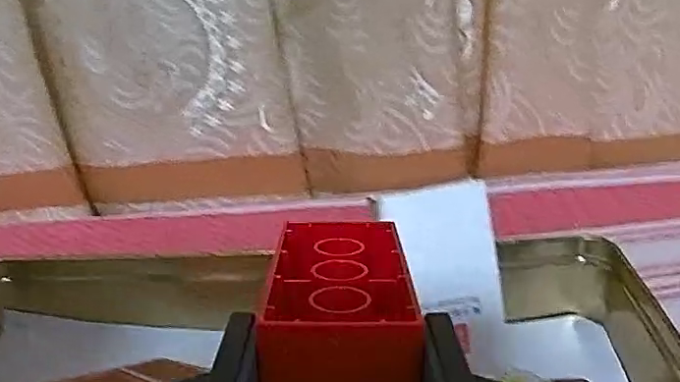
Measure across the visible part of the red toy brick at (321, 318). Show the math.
Real size ≈ 3.3 cm
Opposite edges: (256, 318), (423, 318)
Size in the image = 423 − 256 = 167 px
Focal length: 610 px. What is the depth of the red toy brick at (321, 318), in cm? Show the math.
Distance = focal length × real size / size in the image = 610 × 3.3 / 167 = 12.1 cm
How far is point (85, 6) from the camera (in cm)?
34.2
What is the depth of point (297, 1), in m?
0.36
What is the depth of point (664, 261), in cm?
29.9
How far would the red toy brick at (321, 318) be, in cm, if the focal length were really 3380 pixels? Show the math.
Distance = focal length × real size / size in the image = 3380 × 3.3 / 167 = 66.8 cm
